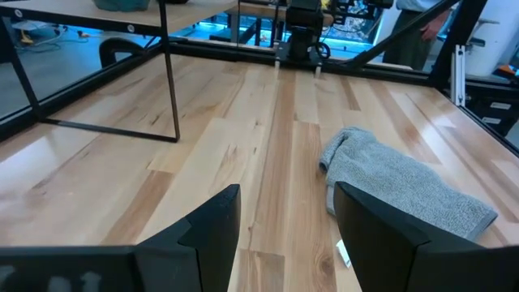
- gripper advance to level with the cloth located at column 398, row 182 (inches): 7.0
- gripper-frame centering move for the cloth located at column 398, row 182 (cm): 14.8 to the right; 8.6 down
